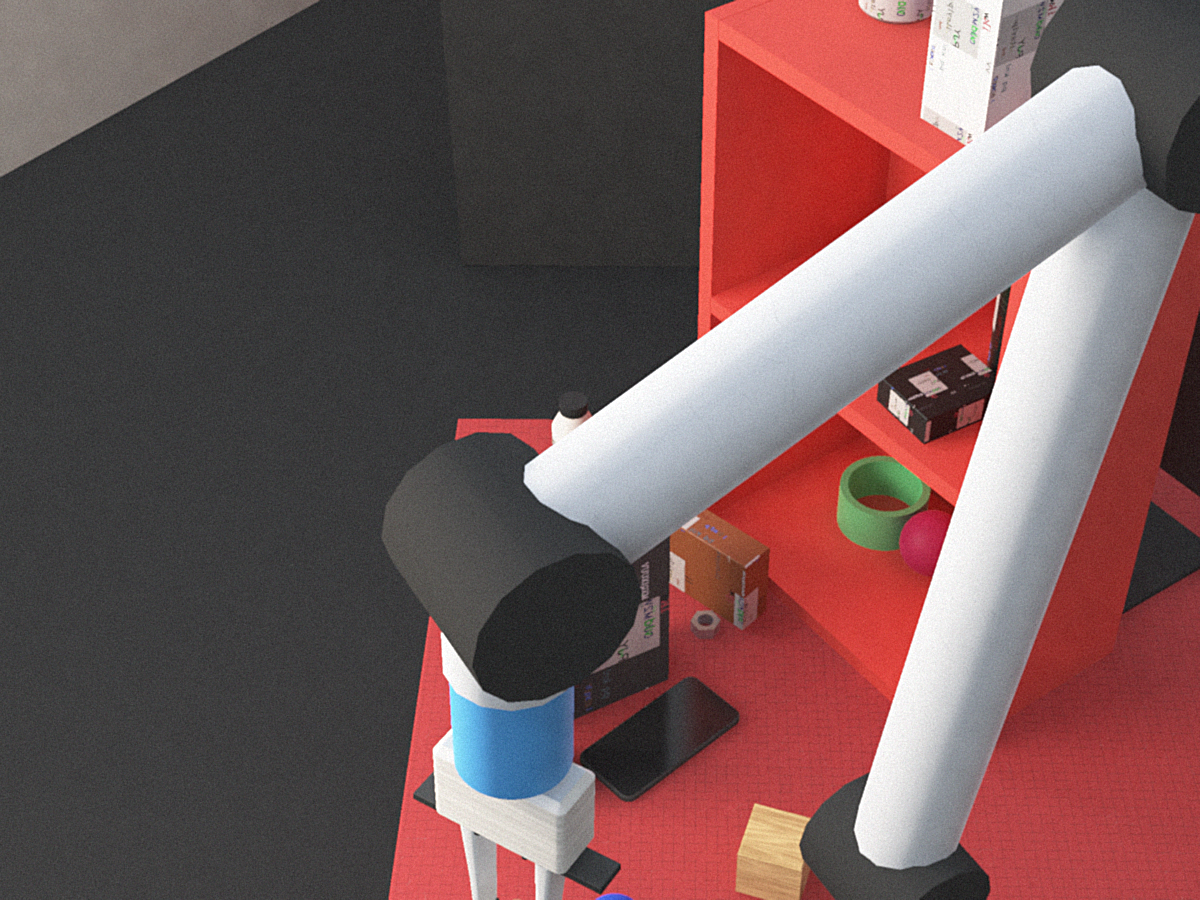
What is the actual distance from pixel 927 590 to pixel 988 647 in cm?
64.4

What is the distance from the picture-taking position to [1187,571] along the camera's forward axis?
1.839m

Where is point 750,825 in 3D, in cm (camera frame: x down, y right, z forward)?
(32.2, 12.9, 155.8)

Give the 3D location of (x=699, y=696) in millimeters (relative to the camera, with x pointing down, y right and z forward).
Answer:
(235, 95, 1728)

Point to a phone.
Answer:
(659, 738)

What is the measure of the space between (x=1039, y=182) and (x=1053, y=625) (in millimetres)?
806

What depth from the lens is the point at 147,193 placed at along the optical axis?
3.827 metres

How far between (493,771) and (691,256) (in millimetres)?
2645

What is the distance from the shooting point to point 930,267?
931mm

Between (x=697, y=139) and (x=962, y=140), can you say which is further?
(x=697, y=139)

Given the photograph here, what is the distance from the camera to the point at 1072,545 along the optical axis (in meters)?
1.593

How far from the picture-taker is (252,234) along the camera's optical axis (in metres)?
3.708

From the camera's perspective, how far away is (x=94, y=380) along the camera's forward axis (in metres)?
3.365

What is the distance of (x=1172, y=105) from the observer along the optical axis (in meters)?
0.919

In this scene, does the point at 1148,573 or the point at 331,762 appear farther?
the point at 331,762

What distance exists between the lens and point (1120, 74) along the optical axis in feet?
3.095

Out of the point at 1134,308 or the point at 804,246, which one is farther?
the point at 804,246

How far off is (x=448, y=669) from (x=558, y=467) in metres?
0.133
